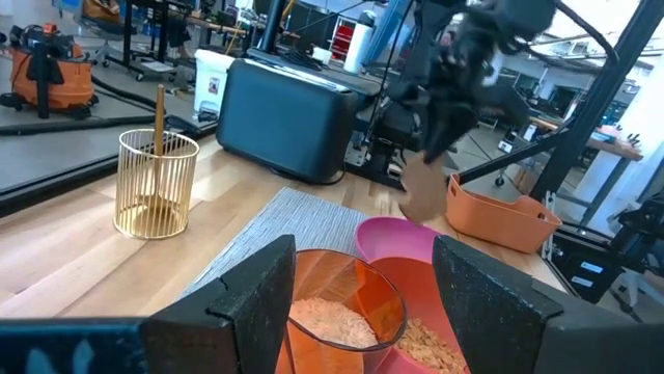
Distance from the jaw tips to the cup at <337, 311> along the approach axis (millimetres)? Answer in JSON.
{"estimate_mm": 107}
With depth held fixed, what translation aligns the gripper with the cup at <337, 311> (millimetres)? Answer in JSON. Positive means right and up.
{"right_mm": -9, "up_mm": -114}
